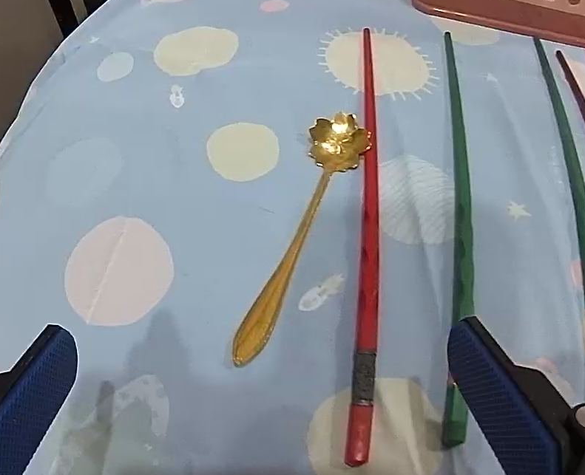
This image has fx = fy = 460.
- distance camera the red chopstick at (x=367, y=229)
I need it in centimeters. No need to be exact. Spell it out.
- eighteen centimetres
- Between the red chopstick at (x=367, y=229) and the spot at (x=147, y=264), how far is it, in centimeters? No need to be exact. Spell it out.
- nine centimetres
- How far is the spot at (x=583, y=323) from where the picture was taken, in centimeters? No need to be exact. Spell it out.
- sixteen centimetres
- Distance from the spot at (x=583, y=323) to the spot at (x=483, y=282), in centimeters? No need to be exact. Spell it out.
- five centimetres
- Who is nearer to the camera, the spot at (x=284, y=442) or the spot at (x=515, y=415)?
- the spot at (x=515, y=415)
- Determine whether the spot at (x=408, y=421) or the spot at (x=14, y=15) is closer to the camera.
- the spot at (x=408, y=421)
